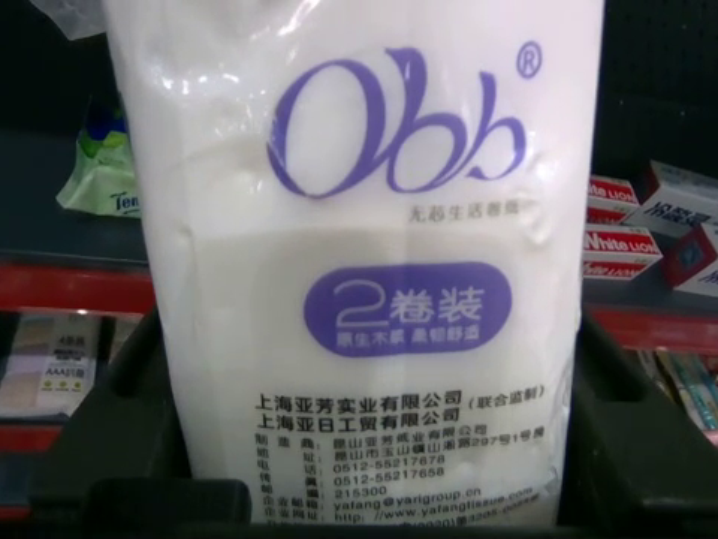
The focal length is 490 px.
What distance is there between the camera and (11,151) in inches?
15.26

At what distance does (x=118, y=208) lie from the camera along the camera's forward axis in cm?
36.7

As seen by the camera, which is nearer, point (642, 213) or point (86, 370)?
point (642, 213)

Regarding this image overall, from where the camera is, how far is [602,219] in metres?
0.508

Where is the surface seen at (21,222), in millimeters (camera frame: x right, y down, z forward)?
(-260, -36, 354)

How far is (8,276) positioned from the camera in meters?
0.339

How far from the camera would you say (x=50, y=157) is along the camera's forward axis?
1.297 ft

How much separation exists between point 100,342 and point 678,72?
87.6 cm

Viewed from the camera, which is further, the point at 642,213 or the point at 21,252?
the point at 642,213

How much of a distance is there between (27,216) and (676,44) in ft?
2.361

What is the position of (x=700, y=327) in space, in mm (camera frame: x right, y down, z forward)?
(335, 57, 507)

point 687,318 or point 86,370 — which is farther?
point 86,370

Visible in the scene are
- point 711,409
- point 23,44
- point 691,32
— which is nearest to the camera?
point 23,44

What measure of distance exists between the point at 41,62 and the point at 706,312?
0.691 metres

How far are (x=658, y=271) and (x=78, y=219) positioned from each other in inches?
21.42

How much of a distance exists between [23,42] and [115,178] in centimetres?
22.6

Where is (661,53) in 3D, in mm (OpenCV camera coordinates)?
(363, -261, 616)

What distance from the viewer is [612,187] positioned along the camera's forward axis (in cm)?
50.7

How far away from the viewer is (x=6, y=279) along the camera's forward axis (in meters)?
0.340

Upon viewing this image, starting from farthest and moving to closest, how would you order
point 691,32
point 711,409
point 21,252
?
1. point 711,409
2. point 691,32
3. point 21,252

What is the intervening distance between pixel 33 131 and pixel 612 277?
550mm

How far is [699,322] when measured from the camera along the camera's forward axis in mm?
503

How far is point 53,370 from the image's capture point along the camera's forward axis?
66.0 cm
